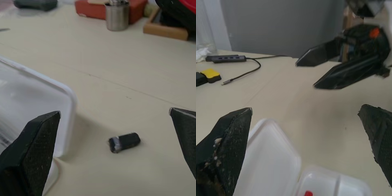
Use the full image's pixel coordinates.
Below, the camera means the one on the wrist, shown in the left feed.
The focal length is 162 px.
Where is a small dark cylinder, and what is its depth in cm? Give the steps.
Pixel: (124, 143)
Endpoints: (109, 146), (140, 139)
Span in the image = √((140 − 109)² + (146 − 139)²) = 32 px
Real span ≈ 4.2 cm
Distance from the camera = focal length × real span / span in the image = 162 × 4.2 / 32 = 21.3 cm
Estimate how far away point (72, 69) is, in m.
0.358
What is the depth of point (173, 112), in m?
0.097
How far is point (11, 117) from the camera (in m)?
0.259
